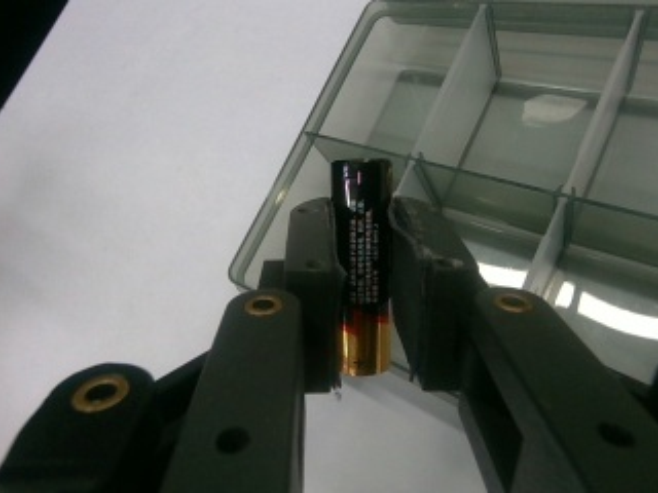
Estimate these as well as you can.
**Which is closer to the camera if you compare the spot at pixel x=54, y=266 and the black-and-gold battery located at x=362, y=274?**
The black-and-gold battery located at x=362, y=274 is closer.

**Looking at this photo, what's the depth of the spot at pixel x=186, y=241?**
I'd say 24.0 cm.

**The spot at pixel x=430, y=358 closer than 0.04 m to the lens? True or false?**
False

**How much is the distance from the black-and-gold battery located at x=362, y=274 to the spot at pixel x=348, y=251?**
I'd say 0.6 cm.

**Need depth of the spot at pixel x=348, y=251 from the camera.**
Looks like 10.0 cm.

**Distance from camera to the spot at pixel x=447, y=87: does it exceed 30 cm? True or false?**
False

